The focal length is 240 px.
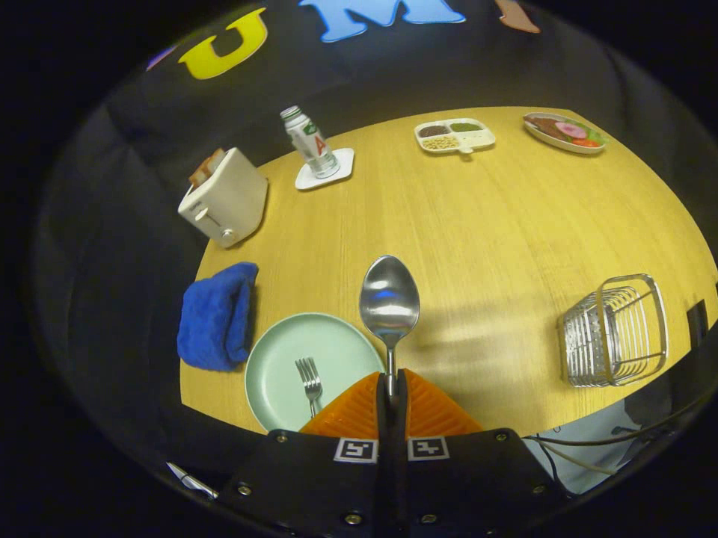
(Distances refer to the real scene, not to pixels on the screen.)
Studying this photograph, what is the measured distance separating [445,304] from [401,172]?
0.31m

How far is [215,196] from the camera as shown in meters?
0.36

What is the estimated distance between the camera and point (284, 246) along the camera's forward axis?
422mm

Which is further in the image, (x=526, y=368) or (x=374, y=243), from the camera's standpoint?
(x=374, y=243)

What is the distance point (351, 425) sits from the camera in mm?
81

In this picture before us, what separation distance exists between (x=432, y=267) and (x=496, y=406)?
205 millimetres

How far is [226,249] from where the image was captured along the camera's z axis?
19.75 inches

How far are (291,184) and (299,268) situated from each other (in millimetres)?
306

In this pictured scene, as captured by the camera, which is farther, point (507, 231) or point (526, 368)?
point (507, 231)

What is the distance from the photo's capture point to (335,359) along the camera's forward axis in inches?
10.58

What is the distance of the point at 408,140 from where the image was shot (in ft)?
1.61

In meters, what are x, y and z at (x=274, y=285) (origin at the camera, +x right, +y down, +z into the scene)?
(-0.141, 0.031, 0.380)

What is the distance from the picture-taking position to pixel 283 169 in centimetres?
62.3

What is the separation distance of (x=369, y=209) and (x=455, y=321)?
0.25 meters

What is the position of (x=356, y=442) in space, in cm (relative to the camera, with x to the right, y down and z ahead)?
(-0.4, 6.9, 6.3)

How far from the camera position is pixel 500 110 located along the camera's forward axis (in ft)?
1.47

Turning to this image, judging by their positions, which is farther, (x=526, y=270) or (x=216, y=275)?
(x=216, y=275)

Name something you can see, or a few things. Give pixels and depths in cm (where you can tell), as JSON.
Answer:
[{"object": "spoon", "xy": [390, 302], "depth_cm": 14.9}, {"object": "wire holder", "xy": [614, 331]}, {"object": "plate", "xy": [283, 373], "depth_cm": 28.4}, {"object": "table", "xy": [507, 224], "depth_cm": 28.4}]
